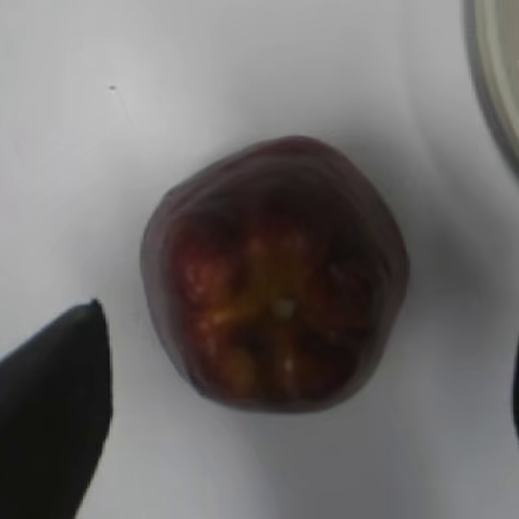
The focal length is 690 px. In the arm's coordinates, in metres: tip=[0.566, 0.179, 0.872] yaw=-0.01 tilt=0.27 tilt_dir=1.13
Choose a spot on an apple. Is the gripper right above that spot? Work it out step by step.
Apple: pixel (276, 272)
Going straight down, the gripper lands at: (292, 301)
Offset right in the image: about -0.003 m
Offset up in the image: about 0.006 m
Image right, in the arm's axes = (cos(yaw), sin(yaw)) = (cos(-0.01), sin(-0.01)) = (1.000, -0.010)
Image up, in the arm's axes = (-sin(yaw), cos(yaw)) = (0.010, 1.000)
Move = offset right * image right + offset up * image up = -0.003 * (1.000, -0.010) + 0.006 * (0.010, 1.000) = (-0.003, 0.006) m
Goal = tip + move = (0.566, 0.179) + (-0.003, 0.006) = (0.563, 0.185) m
Length of the move = sqrt((-0.003)^2 + 0.006^2) = 0.007 m
Lined up (within 0.02 m)? 0.007 < 0.02, so yes
